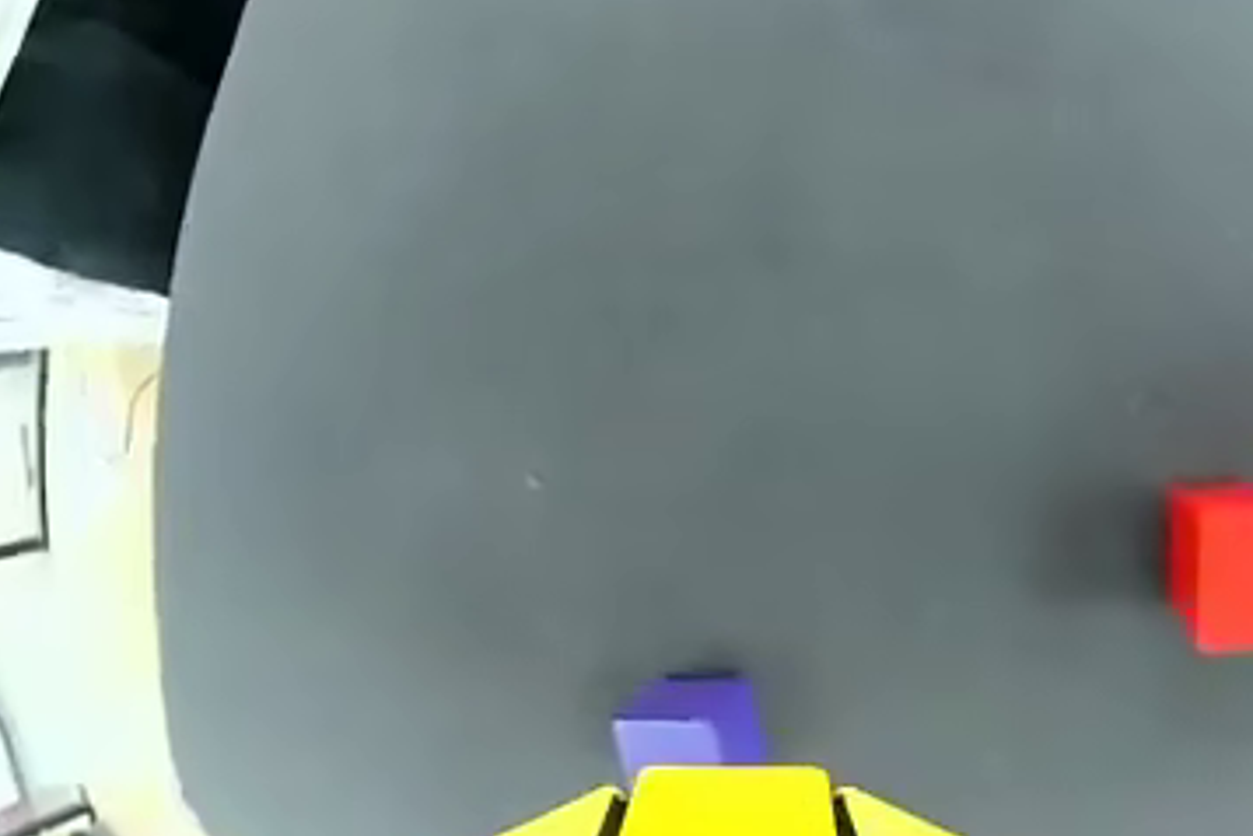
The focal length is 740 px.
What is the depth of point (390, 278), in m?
0.23
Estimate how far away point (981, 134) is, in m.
0.16
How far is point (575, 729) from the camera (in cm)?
22.9
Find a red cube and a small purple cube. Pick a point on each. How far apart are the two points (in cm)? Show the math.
Red cube: pixel (1244, 540), depth ≈ 12.4 cm
Small purple cube: pixel (677, 722), depth ≈ 17.8 cm
Offset in the image plane ≈ 12.7 cm
Depth offset = 17.8 − 12.4 = 5.4 cm
Distance = √(offset in the image plane² + depth offset²) = √(12.7² + 5.4²) = 13.8 cm
